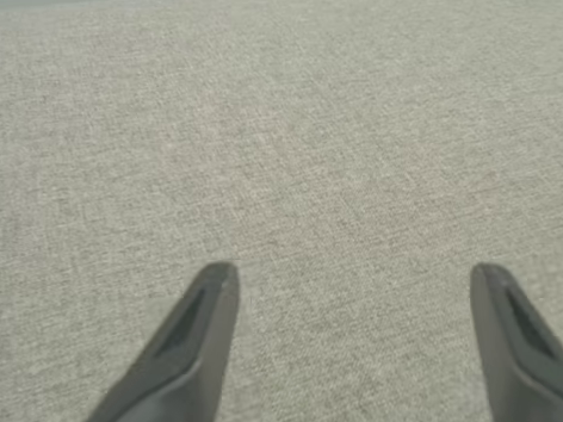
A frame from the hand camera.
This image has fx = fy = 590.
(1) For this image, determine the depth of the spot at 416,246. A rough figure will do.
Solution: 18 cm
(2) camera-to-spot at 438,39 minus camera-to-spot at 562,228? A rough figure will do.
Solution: 10 cm
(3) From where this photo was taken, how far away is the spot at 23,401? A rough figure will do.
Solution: 14 cm
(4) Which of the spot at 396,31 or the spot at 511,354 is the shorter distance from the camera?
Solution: the spot at 511,354
